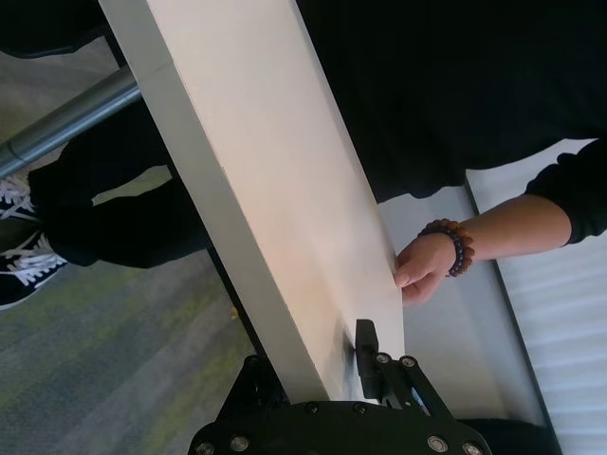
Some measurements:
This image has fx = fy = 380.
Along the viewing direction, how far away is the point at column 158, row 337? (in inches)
45 inches
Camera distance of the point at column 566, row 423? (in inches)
52 inches
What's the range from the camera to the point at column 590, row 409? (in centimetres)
129 centimetres
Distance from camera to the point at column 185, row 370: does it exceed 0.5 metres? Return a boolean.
true
